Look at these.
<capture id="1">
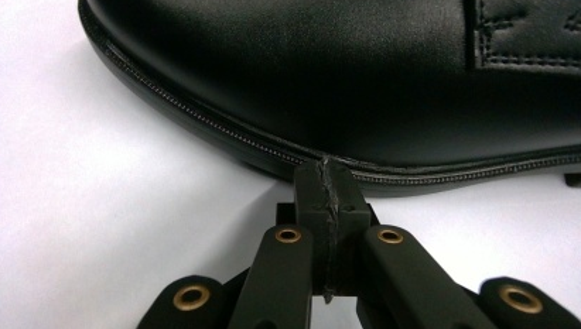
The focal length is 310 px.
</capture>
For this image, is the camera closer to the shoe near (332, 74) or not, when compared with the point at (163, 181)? yes
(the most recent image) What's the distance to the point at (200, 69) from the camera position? 94 mm
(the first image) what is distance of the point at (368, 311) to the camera 71 mm
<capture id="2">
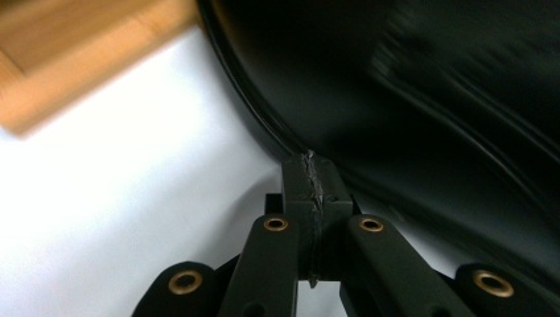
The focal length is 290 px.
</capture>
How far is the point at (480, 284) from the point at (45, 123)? 173 mm
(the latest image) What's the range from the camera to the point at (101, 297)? 109 mm
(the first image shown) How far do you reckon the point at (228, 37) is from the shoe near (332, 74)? 40 mm
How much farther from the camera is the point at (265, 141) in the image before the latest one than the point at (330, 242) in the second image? 22 mm
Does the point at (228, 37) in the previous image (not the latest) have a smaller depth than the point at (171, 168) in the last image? yes
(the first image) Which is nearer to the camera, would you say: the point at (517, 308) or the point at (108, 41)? the point at (517, 308)
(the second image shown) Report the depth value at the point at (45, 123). 133 mm
